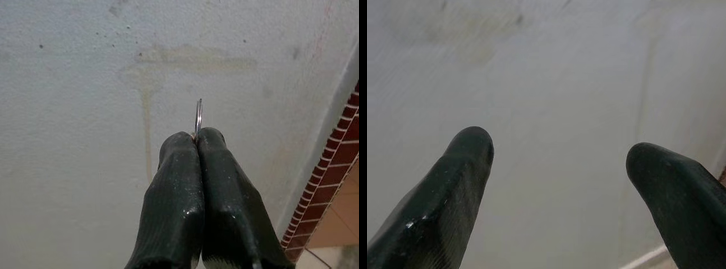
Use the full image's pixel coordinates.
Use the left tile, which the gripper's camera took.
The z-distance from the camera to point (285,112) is 34.9 cm.
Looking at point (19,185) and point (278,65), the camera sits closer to point (278,65).
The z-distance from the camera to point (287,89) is 33.1 cm.
